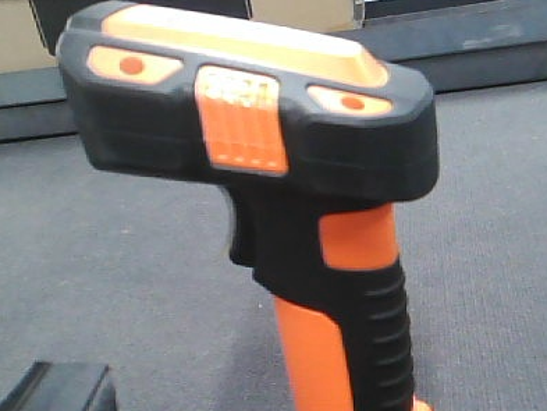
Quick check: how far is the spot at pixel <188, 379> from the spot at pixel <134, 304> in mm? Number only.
94

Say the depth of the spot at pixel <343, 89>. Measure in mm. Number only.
190

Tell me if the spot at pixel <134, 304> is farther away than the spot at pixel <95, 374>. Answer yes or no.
Yes.

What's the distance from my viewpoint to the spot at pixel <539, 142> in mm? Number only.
559

